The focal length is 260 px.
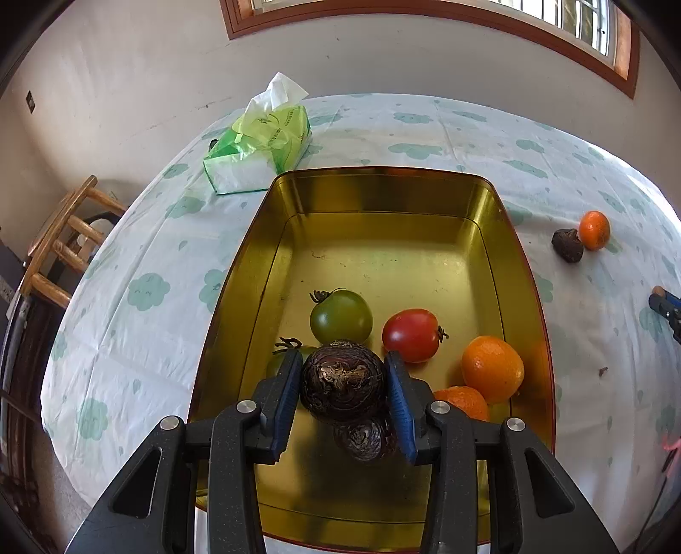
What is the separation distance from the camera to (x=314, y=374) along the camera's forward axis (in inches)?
4.07

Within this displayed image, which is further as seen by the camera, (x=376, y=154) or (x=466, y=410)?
(x=376, y=154)

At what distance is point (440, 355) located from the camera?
0.155 meters

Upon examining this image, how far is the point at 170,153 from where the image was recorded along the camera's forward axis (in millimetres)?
960

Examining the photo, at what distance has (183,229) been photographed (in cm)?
25.3

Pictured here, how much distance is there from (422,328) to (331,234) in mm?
117

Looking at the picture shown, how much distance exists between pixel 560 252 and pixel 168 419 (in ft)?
0.983

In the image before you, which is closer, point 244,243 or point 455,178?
point 244,243

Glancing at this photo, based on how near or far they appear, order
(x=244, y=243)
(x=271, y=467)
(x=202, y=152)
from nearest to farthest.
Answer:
(x=271, y=467)
(x=244, y=243)
(x=202, y=152)

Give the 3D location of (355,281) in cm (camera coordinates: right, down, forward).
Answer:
(1.0, -0.5, 19.1)

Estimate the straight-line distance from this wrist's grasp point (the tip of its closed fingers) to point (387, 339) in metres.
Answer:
0.030

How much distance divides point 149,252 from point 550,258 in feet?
1.385

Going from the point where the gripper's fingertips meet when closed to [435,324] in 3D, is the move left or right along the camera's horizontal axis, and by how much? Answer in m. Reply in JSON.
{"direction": "right", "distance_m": 0.054}

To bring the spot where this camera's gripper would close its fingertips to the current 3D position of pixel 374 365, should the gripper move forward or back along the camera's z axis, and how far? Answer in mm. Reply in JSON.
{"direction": "back", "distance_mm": 24}

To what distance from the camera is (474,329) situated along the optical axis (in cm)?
16.2

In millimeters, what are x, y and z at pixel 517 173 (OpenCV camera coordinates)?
(224, -147, 256)

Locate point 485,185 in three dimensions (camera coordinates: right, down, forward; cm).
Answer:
(11.3, -8.1, 17.3)

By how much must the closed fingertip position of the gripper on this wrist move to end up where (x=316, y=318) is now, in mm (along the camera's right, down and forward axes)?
(-15, -18, 18)

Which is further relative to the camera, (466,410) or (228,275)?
(228,275)

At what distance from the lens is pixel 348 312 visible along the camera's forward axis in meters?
0.145

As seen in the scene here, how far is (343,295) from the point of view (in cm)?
14.9

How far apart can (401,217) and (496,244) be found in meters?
0.087

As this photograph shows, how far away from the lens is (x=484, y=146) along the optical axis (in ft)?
0.966

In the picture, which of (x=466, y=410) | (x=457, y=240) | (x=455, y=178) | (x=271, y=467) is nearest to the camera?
(x=466, y=410)

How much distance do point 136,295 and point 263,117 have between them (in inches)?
9.70

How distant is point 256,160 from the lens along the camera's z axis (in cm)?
23.8

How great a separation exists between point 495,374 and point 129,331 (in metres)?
0.295
